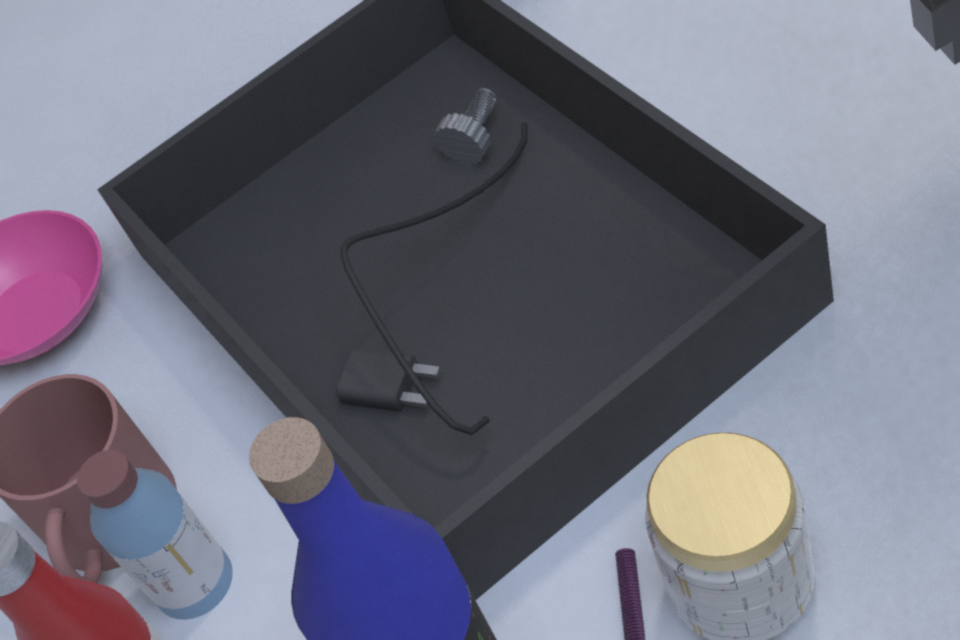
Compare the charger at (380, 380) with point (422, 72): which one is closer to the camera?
the charger at (380, 380)
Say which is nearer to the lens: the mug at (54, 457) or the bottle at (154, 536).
the bottle
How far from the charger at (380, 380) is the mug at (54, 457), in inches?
8.6 inches
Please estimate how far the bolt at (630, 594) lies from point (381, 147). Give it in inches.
16.6 inches
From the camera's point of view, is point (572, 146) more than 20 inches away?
yes
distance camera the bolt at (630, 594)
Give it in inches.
33.7 inches
